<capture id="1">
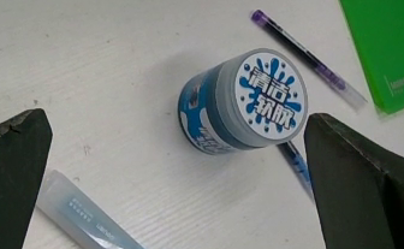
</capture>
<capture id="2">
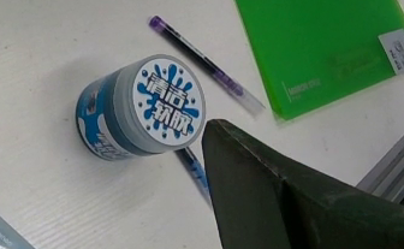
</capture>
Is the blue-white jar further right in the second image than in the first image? no
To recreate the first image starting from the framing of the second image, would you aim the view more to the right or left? left
